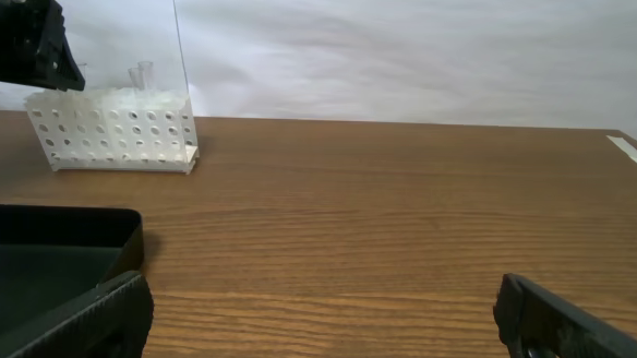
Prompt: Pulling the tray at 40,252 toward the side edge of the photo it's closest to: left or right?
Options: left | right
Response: left

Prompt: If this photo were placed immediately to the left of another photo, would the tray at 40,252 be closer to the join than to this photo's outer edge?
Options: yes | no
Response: no

